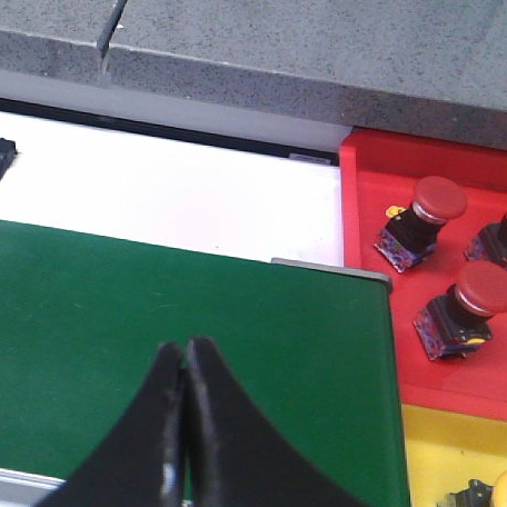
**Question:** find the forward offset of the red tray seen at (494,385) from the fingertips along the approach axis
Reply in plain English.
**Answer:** The remaining forward travel before the fingers are even with the red tray seen at (494,385) is 22.7 cm.

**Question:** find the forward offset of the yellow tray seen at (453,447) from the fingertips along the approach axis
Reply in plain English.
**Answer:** The remaining forward travel before the fingers are even with the yellow tray seen at (453,447) is 18.8 cm.

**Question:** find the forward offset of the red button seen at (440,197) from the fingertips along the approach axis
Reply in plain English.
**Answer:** The remaining forward travel before the fingers are even with the red button seen at (440,197) is 27.5 cm.

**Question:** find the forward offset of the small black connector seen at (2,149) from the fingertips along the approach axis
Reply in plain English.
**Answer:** The remaining forward travel before the fingers are even with the small black connector seen at (2,149) is 37.3 cm.

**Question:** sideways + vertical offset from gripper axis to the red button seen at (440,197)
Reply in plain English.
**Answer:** The in-plane displacement from the gripper axis to the red button seen at (440,197) amounts to 17.7 cm right and 4.1 cm down.

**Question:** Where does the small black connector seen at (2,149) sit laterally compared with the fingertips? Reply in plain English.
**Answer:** To be in line with the small black connector seen at (2,149), the fingertips should slide 16.1 cm left.

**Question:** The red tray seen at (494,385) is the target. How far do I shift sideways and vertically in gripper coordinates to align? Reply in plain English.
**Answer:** To line the gripper up with the red tray seen at (494,385) in its own frame, it should move 21.3 cm right and 16.3 cm down.

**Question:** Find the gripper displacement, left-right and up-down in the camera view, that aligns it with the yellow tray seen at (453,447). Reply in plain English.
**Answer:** Aiming the tool tip at the yellow tray seen at (453,447) without moving forward requires 17.1 cm right and 18.3 cm down.

